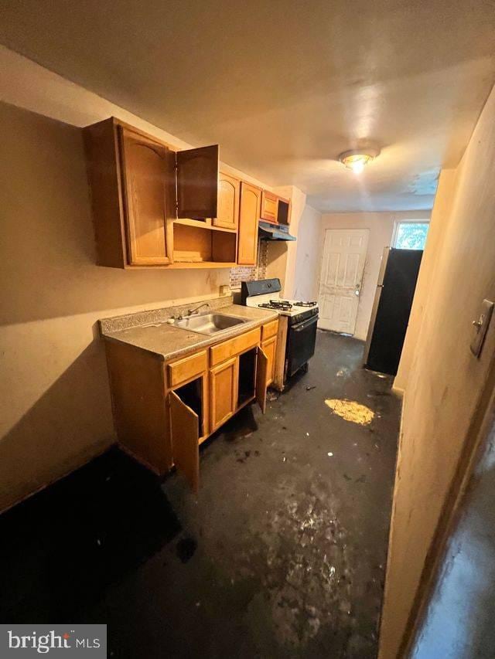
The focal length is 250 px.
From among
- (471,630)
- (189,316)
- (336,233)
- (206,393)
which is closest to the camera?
(471,630)

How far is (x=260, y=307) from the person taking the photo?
290 centimetres

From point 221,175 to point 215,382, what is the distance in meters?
1.67

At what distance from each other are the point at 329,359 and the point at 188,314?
2438 millimetres

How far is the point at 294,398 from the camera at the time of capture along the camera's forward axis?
9.20 ft

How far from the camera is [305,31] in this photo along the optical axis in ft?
3.36

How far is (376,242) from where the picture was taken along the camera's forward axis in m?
4.60

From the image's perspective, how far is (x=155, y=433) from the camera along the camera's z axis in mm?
1702

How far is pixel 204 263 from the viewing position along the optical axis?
2.12m

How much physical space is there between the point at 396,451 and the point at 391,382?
1382 millimetres

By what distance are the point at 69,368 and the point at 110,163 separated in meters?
1.27

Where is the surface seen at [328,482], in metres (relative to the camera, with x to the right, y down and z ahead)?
(0.56, 1.06, 1.77)

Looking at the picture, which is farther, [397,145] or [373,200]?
[373,200]

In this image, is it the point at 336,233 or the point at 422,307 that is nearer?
the point at 422,307

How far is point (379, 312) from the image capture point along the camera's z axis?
341cm

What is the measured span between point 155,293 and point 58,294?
681mm

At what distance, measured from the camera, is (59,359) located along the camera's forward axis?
63.4 inches

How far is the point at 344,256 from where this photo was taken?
4.91m

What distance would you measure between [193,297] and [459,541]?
227cm

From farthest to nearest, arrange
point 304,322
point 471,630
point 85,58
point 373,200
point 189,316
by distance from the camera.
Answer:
point 373,200 > point 304,322 > point 189,316 > point 85,58 > point 471,630

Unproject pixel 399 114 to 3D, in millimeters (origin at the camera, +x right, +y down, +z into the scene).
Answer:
(936, -1324, 1569)

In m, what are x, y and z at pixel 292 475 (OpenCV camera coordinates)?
(0.32, 1.04, 1.82)
